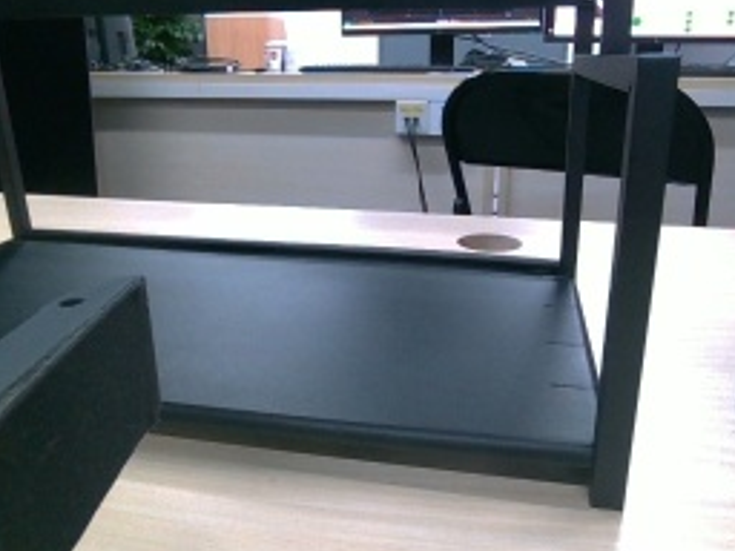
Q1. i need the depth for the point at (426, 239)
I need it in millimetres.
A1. The depth is 476 millimetres.

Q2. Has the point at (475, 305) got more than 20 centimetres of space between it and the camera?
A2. Yes

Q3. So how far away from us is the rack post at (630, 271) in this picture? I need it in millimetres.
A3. That's 169 millimetres.

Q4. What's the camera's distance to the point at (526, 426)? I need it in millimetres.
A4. That's 221 millimetres.

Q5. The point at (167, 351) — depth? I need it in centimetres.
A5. 28.0 centimetres.

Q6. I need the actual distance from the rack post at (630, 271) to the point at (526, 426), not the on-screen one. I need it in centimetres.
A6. 7.7 centimetres or so.

